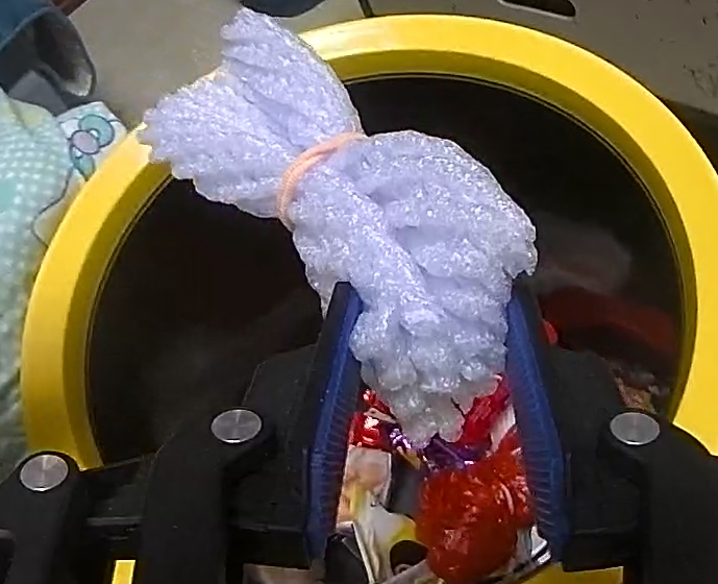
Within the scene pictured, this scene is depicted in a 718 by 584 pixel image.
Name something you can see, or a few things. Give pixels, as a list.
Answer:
- bumpy foam net [395,215]

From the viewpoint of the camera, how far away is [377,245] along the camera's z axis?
12.1cm

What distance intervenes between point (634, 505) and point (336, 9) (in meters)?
1.29

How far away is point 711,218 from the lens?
0.19 m

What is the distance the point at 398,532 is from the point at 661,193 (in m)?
0.25

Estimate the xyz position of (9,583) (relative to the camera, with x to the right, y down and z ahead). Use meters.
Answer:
(-0.038, 0.034, 0.058)

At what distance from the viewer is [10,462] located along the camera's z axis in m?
0.24

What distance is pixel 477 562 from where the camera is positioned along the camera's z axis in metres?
0.33

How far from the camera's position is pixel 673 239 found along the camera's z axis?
20.6 cm

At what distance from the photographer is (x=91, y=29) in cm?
162.2

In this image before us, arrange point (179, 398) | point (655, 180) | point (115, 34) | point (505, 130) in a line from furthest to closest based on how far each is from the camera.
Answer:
point (115, 34), point (179, 398), point (505, 130), point (655, 180)

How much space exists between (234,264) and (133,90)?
1.17m

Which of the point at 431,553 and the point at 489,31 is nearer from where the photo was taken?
the point at 489,31

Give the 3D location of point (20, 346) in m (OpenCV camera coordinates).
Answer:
(-0.141, 0.029, 0.241)

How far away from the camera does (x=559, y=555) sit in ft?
0.24

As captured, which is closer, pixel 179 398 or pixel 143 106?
pixel 179 398

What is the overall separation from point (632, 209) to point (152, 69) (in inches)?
52.95

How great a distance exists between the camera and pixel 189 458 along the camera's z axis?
8.0 cm
